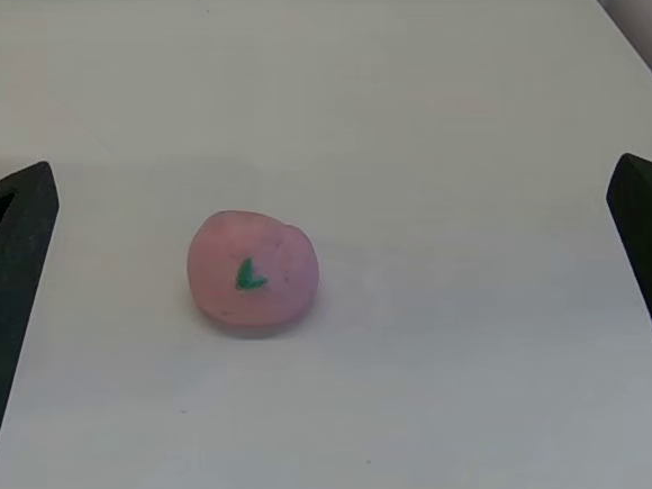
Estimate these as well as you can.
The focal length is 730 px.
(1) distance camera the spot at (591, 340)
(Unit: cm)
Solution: Close to 34.7 cm.
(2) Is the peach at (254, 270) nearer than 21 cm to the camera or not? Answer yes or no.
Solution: no
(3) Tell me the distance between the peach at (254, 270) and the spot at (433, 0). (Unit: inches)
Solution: 15.3 in
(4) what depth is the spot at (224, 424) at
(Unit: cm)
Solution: 30.9 cm.
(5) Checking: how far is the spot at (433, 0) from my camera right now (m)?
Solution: It's about 0.610 m away.
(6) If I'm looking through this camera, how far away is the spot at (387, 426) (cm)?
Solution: Maybe 31.1 cm.
